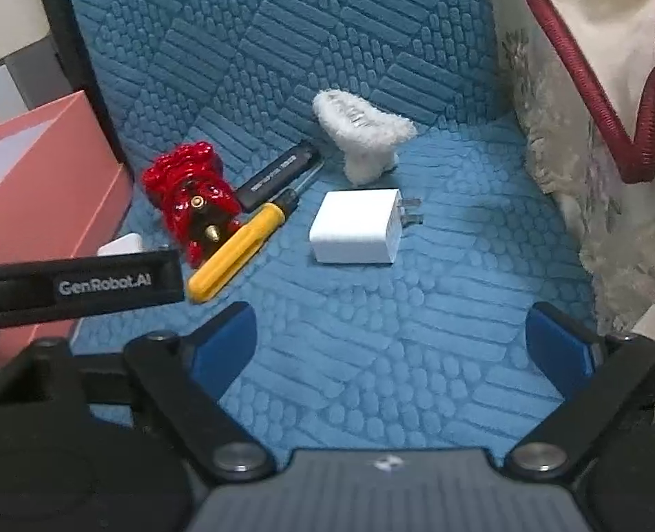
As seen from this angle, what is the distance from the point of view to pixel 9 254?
0.325 m

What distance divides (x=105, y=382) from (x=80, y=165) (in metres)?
0.401

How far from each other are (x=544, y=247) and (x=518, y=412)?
0.123m

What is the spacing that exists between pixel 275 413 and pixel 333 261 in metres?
0.118

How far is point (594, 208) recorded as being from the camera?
0.820 ft

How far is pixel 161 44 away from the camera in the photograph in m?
0.417

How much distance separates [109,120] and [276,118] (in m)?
0.180

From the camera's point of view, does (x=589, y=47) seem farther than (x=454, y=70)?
No

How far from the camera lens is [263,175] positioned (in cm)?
44.2

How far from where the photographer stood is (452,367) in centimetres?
27.1

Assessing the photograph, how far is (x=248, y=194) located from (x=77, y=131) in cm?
17.8

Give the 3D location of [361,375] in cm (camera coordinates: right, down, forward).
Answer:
(1.8, 6.2, 28.4)

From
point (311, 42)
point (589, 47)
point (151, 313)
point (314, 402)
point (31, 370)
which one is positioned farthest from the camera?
point (311, 42)

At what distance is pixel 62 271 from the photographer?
6.14 inches

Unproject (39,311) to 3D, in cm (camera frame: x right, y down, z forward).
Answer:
(-9.6, 1.8, 15.1)

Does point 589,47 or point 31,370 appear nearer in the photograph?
point 31,370

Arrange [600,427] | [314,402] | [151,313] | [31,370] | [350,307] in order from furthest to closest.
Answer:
[151,313] → [350,307] → [314,402] → [31,370] → [600,427]

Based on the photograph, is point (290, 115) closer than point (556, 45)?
No

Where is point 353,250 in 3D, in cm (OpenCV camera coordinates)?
(1.7, -1.0, 34.1)

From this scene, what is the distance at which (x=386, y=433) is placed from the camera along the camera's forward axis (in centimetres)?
25.4

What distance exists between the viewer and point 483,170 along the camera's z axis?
0.389m

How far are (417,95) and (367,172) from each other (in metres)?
0.089

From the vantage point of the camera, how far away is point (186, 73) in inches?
17.08
